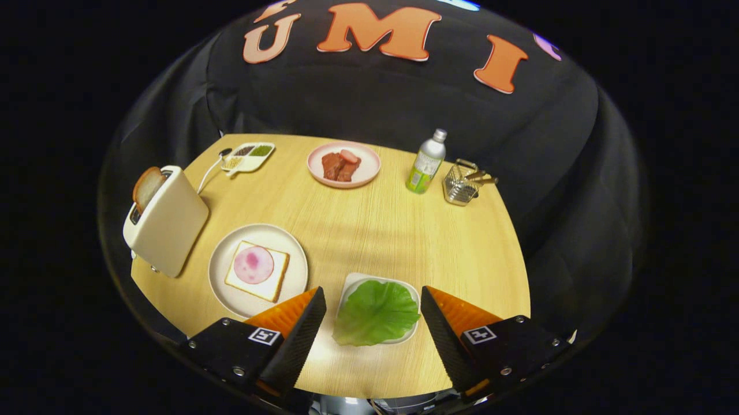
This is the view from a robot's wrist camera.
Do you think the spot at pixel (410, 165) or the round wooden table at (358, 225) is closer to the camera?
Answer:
round wooden table at (358, 225)
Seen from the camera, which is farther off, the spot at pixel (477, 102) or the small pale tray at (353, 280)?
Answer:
spot at pixel (477, 102)
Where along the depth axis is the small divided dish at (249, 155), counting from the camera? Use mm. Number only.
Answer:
474
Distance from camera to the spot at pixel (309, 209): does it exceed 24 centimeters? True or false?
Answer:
true
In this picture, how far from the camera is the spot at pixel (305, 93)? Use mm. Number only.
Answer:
554
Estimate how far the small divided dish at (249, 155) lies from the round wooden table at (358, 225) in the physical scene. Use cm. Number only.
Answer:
44.1
